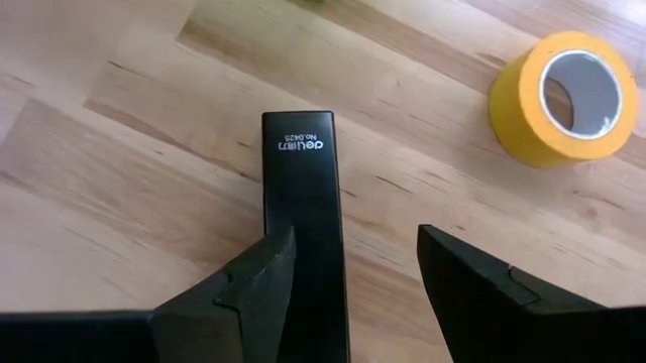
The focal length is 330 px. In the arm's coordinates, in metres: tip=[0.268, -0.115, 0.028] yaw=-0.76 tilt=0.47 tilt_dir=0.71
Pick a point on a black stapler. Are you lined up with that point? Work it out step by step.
Black stapler: at (302, 202)
Where the gripper would land: (346, 231)
Error right in the image ≈ -0.019 m
Error up in the image ≈ 0.013 m
Image right, in the arm's axes = (cos(yaw), sin(yaw)) = (cos(-0.76), sin(-0.76)) = (0.725, -0.689)
Image up, in the arm's axes = (-sin(yaw), cos(yaw)) = (0.689, 0.725)
Move = error right × image right + error up × image up = -0.019 × (0.725, -0.689) + 0.013 × (0.689, 0.725) = (-0.005, 0.023) m
New position = tip + move = (0.268, -0.115) + (-0.005, 0.023) = (0.263, -0.092) m
Length of the move = √((-0.005)² + 0.023²) = 0.024 m
Lined up (within 0.02 m)? 0.024 ≥ 0.02, so no
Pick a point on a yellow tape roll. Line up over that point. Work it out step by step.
Yellow tape roll: at (565, 96)
Where the gripper would land: (346, 231)
Error right in the image ≈ 0.120 m
Error up in the image ≈ 0.071 m
Image right, in the arm's axes = (cos(yaw), sin(yaw)) = (cos(-0.76), sin(-0.76)) = (0.725, -0.689)
Image up, in the arm's axes = (-sin(yaw), cos(yaw)) = (0.689, 0.725)
Move = error right × image right + error up × image up = 0.120 × (0.725, -0.689) + 0.071 × (0.689, 0.725) = (0.136, -0.031) m
New position = tip + move = (0.268, -0.115) + (0.136, -0.031) = (0.404, -0.146) m
Length of the move = √(0.136² + (-0.031)²) = 0.139 m
Lined up to begin with (within 0.02 m)? 0.139 ≥ 0.02, so no
